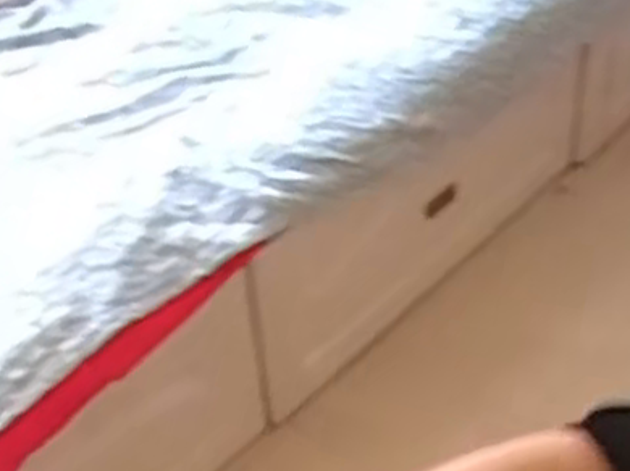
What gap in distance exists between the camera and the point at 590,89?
5.817 ft

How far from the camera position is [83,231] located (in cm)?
135.1

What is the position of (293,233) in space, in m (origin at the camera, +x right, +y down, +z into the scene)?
(-0.027, -0.003, 1.457)

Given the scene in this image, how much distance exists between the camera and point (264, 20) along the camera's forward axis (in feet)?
5.383

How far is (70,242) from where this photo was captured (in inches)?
52.51

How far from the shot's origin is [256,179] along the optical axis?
142.9 cm

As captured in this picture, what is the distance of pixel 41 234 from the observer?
1357 mm

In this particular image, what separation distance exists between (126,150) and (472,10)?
540mm

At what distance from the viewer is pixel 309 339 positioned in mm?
1590

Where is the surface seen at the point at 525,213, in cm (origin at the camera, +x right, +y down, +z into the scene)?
(31.8, -3.3, 175.7)

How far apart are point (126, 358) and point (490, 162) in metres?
0.651

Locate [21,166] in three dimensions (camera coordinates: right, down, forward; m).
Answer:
(-0.368, -0.086, 1.444)

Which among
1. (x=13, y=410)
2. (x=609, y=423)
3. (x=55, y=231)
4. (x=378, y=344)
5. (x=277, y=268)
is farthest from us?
(x=378, y=344)

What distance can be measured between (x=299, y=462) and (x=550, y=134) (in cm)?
61.8

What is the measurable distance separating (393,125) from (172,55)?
332 millimetres

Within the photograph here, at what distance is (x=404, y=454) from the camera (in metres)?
1.652

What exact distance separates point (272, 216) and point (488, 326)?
0.462 meters

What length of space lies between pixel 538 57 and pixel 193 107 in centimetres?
51.3

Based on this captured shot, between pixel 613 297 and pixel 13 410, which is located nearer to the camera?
pixel 13 410

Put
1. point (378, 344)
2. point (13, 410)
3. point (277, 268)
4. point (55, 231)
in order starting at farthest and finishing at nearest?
point (378, 344), point (277, 268), point (55, 231), point (13, 410)

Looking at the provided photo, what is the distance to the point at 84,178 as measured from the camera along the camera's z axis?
1420 millimetres

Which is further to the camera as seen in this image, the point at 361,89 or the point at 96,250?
the point at 361,89

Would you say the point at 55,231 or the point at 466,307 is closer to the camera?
the point at 55,231
